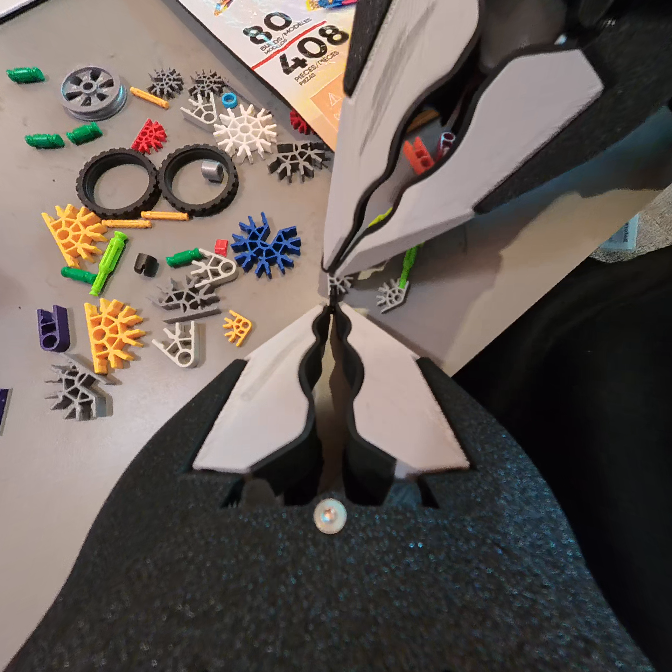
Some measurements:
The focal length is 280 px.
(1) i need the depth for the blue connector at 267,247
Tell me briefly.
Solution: Depth: 6.1 inches.
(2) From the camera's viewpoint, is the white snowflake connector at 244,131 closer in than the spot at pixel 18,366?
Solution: Nope
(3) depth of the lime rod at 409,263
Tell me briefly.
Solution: The camera is 6.1 inches from the lime rod at 409,263.
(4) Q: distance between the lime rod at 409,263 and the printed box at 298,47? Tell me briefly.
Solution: That's roughly 6.0 inches.
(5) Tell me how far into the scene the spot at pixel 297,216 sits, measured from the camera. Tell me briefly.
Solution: It's 6.5 inches away.
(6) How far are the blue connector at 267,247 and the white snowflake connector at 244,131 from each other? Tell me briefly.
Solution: It comes to 3.2 inches.
